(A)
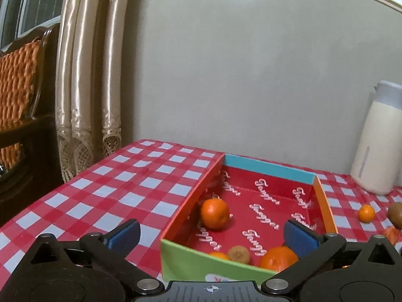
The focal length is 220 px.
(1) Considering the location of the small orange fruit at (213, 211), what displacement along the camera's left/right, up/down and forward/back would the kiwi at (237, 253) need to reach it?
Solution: Left by 2 centimetres, up by 3 centimetres, forward by 5 centimetres
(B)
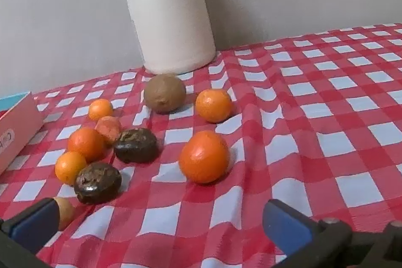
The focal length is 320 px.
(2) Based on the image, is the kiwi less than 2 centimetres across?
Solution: No
